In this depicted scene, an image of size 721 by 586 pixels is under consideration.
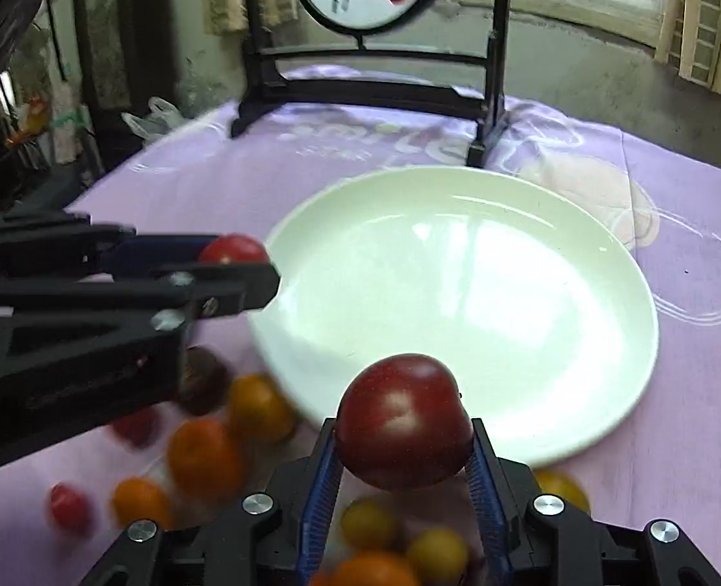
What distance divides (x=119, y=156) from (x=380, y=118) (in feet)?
5.323

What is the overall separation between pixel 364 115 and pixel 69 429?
20.42 inches

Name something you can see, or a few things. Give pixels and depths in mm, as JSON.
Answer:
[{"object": "dark red plum", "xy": [402, 422], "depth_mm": 98}]

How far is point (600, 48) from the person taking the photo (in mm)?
710

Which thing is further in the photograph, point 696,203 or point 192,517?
point 696,203

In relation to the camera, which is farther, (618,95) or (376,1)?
(618,95)

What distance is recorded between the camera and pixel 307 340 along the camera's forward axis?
234 mm

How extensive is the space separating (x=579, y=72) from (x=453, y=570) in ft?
3.521

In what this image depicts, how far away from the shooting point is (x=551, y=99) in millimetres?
875

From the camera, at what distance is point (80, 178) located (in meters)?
1.572

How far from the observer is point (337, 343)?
0.233 meters

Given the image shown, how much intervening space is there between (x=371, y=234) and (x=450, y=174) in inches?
3.49

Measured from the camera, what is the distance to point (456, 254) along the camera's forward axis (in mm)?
283

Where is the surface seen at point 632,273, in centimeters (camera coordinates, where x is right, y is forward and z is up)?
(18.3, 22.4, 1.7)

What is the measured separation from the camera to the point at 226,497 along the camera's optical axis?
0.168m

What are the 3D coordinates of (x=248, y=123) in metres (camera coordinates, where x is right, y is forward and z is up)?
(-0.168, 0.533, 0.250)

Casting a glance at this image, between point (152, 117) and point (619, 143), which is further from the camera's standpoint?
point (152, 117)

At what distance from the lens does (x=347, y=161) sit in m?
0.402
